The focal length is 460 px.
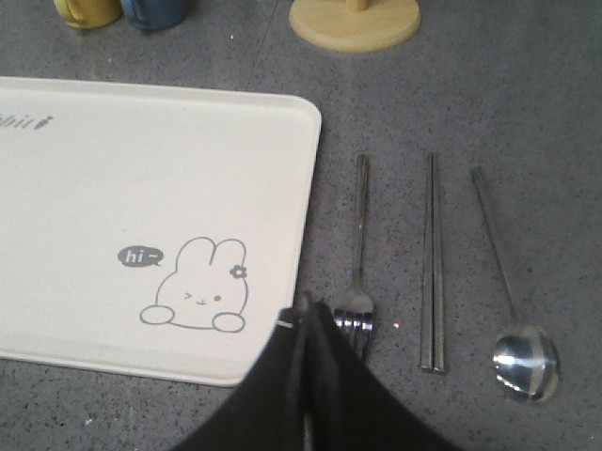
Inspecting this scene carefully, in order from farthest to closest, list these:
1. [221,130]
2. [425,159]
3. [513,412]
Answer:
[221,130] → [425,159] → [513,412]

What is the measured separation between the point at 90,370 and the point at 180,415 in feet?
0.207

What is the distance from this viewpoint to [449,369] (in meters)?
0.273

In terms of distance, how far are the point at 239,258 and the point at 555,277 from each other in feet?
0.698

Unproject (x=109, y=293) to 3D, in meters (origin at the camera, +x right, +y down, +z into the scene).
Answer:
(-0.124, 0.052, 0.307)

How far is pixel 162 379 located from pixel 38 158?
0.745 ft

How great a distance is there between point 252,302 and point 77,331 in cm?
11.0

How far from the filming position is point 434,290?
1.003ft

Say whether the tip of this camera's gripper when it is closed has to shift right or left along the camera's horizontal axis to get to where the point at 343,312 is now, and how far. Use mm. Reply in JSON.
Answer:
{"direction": "right", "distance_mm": 26}

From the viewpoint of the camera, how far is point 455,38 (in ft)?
1.660

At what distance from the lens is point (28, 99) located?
0.441 meters

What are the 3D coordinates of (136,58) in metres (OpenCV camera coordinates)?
(-0.169, -0.164, 0.490)

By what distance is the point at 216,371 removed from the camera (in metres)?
0.272

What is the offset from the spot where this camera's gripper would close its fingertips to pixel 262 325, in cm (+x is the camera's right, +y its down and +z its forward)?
(-2.5, 3.8, 17.4)

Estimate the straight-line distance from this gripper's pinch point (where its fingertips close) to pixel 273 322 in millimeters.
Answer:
180

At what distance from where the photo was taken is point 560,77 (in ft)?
1.494

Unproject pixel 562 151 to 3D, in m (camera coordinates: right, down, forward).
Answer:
(0.219, -0.052, 0.388)

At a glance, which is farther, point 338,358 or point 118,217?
point 118,217

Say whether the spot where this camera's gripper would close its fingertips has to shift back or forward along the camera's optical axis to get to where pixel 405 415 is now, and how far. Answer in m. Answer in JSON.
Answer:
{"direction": "back", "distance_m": 0.048}

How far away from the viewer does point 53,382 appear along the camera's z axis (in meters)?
0.273

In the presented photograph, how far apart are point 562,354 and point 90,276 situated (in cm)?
30.3

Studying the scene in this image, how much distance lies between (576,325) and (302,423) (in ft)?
0.894

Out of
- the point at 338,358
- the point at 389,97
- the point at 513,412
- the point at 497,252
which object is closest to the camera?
the point at 338,358

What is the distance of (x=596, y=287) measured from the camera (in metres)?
0.306

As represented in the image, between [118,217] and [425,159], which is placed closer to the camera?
[118,217]

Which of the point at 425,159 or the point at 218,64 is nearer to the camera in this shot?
the point at 425,159

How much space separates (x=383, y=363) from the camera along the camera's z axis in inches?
10.89
